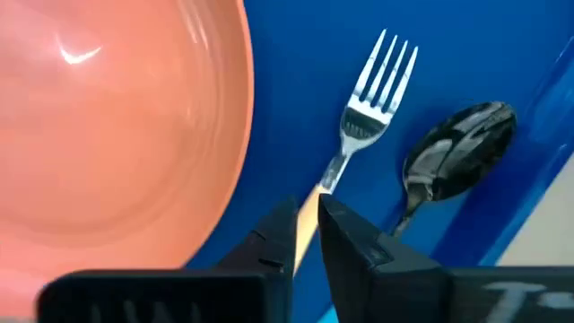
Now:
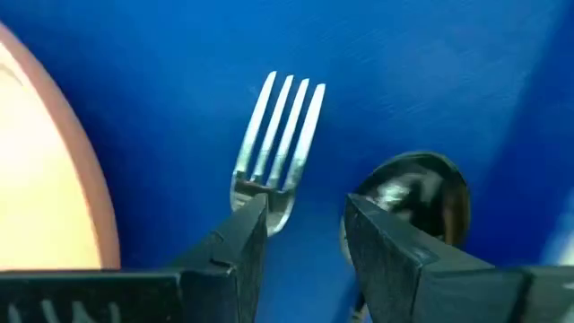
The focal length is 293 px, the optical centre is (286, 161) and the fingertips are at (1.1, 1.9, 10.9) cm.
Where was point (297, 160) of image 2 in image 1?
[394, 101]
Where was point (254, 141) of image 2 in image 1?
[366, 82]
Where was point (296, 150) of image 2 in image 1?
[394, 94]
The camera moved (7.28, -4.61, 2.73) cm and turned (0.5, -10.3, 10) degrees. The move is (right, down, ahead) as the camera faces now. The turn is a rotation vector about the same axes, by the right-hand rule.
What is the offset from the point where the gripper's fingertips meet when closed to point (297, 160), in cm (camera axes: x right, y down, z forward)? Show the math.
Match in image 1: (394, 101)
Lens distortion: small
Corrected for the turn = (394, 101) rotated by (-0.5, 10.3, -10) degrees = (445, 75)
Shift in x = 445 − 297 = 148 px
Pixels from centre = 445 − 286 = 159 px
Depth = (focal length × move right − pixels from centre × move ahead) / shift = (293 × 7.28 − 159 × 2.73) / 148 = (2133.04 − 434.07) / 148 = 1698.97 / 148 = 11.5 cm
Right of the camera = (x − centre x) × depth / focal length = (297 − 286) × 11.5 / 293 = 0.4 cm
Down from the camera = (y − centre y) × depth / focal length = (160 − 161) × 11.5 / 293 = 0.0 cm
From the fingertips = (right, down, depth) − fingertips = (0.4, 0.0, 11.5) − (1.1, 1.9, 10.9) = (-0.7, -1.9, 0.6) cm
Between the fingers? maybe
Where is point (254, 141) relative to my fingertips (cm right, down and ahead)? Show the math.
Match in image 1: (366, 82)
Lens distortion: small
Corrected for the turn = (366, 82) rotated by (-0.5, 10.3, -10) degrees = (409, 62)
Shift in x = 409 − 254 = 155 px
Pixels from centre = 409 − 286 = 123 px
Depth = (focal length × move right − pixels from centre × move ahead) / shift = (293 × 7.28 − 123 × 2.73) / 155 = (2133.04 − 335.79) / 155 = 1797.25 / 155 = 11.6 cm
Right of the camera = (x − centre x) × depth / focal length = (254 − 286) × 11.6 / 293 = -1.3 cm
Down from the camera = (y − centre y) × depth / focal length = (141 − 161) × 11.6 / 293 = -0.8 cm
From the fingertips = (right, down, depth) − fingertips = (-1.3, -0.8, 11.6) − (1.1, 1.9, 10.9) = (-2.4, -2.7, 0.7) cm
Between the fingers? no
